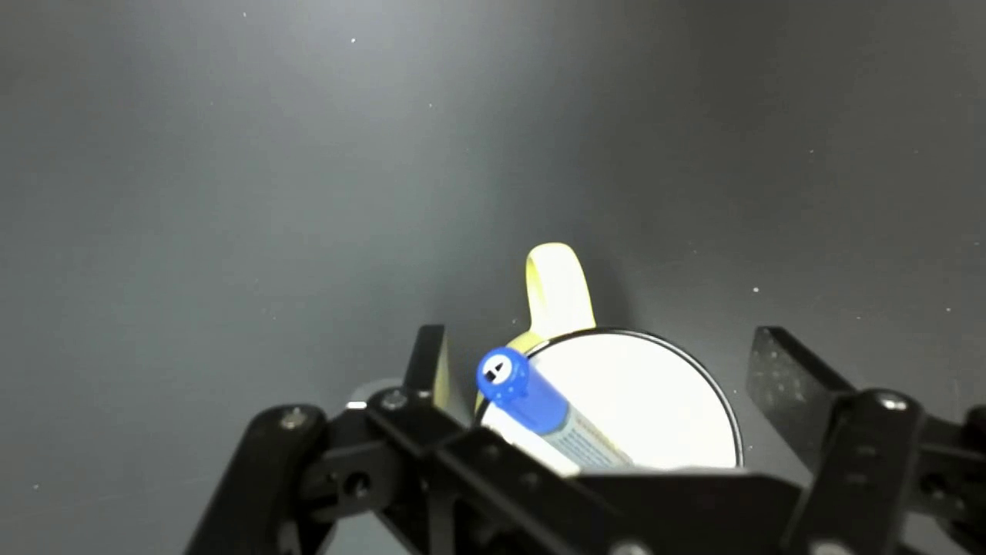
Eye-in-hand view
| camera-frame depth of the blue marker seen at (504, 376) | 169 mm. |
